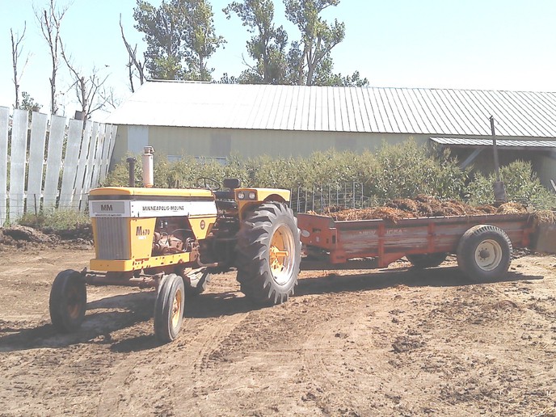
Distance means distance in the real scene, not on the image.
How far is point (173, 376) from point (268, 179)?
12130mm

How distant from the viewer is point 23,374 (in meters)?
4.84

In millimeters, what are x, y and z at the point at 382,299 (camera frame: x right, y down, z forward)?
(1416, 1230, 7820)

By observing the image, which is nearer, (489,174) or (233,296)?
(233,296)

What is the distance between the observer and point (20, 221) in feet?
46.9

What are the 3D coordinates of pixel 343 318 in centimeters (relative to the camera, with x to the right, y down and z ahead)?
(76, 128, 677)

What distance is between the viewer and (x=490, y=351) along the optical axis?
537cm

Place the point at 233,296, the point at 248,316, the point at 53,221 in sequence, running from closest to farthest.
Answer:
the point at 248,316
the point at 233,296
the point at 53,221

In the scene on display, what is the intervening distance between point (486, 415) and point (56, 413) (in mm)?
2977

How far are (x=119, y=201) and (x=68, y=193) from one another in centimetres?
1090

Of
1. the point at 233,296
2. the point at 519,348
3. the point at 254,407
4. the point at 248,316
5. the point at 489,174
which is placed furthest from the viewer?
the point at 489,174

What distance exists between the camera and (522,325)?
6.32 meters

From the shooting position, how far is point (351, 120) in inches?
867

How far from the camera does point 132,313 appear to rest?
278 inches

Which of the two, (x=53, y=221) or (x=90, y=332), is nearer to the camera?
(x=90, y=332)

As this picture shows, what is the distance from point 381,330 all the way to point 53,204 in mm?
11601

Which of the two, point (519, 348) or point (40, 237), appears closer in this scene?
point (519, 348)

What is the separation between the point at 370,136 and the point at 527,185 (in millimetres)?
6148

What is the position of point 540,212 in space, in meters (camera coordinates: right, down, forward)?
(4.30, 0.07, 9.48)

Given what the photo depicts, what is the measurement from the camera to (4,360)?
17.1ft

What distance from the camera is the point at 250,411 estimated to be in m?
4.03

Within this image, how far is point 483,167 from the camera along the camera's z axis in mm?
20719

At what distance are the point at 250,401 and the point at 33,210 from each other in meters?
12.1
